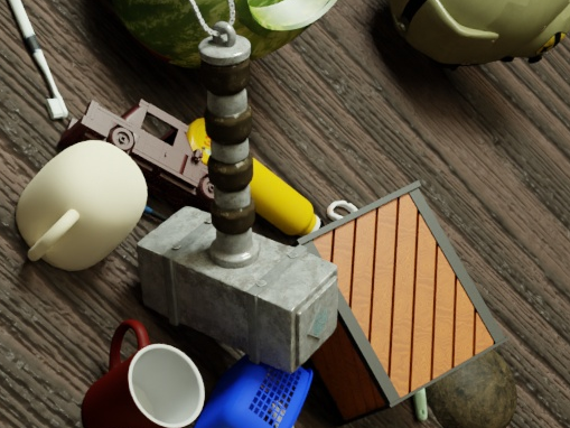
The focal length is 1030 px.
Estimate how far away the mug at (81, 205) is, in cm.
90.5
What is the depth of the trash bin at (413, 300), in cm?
100.9
